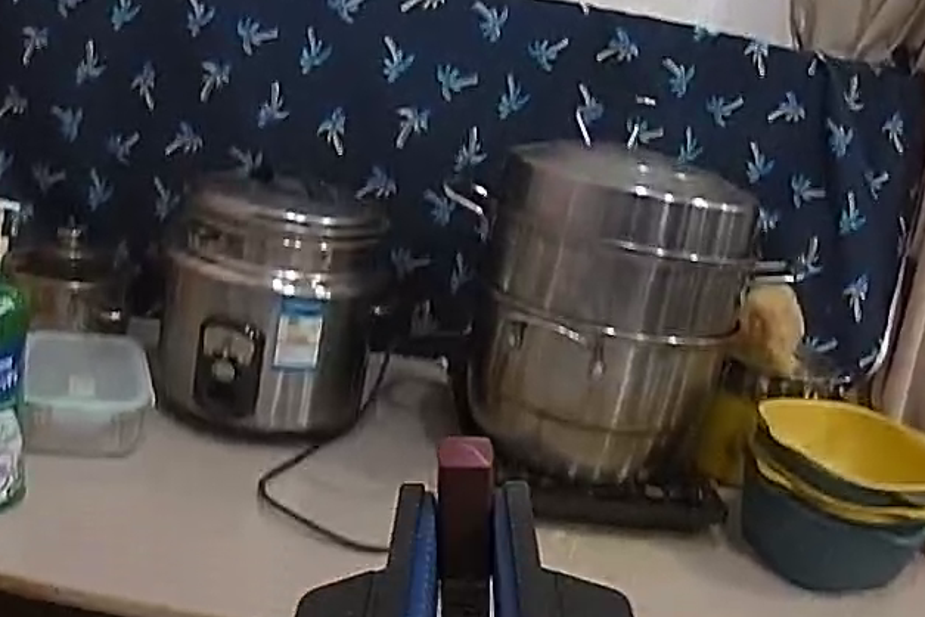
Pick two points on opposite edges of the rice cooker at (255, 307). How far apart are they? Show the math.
Physical span ≈ 22.5 cm
Edges: (166, 287), (369, 333)
Span in pixels = sqrt((369 - 166)^2 + (333 - 287)^2) = 208 px
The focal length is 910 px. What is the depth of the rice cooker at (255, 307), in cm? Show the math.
Distance from the camera = focal length * physical span / span in pixels = 910 * 22.5 / 208 = 98.4 cm
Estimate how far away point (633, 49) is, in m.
1.171
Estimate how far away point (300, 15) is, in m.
1.123
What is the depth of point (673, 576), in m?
0.849
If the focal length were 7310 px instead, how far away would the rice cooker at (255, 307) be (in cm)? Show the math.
Distance from the camera = focal length * physical span / span in pixels = 7310 * 22.5 / 208 = 790.7 cm
